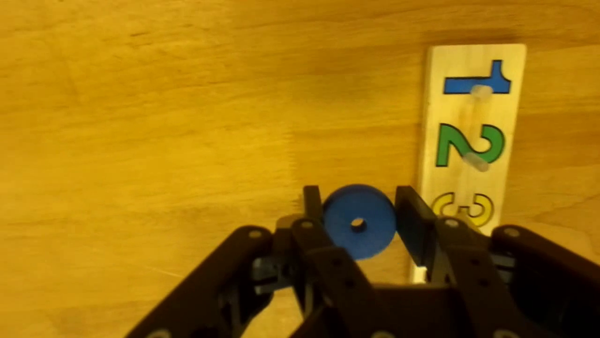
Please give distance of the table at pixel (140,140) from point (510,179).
~9.9 inches
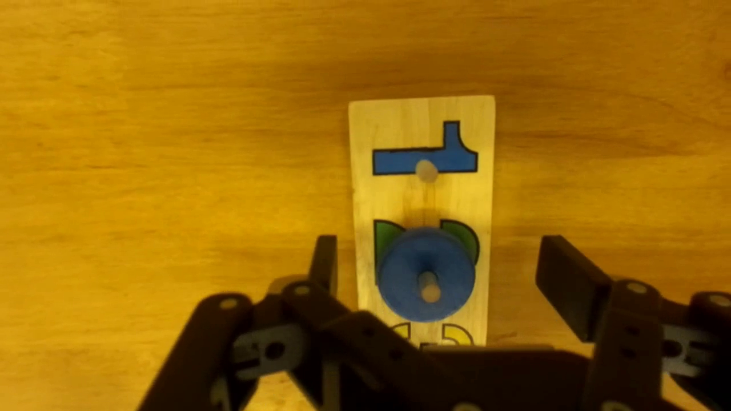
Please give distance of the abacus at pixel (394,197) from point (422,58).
~2.1 inches
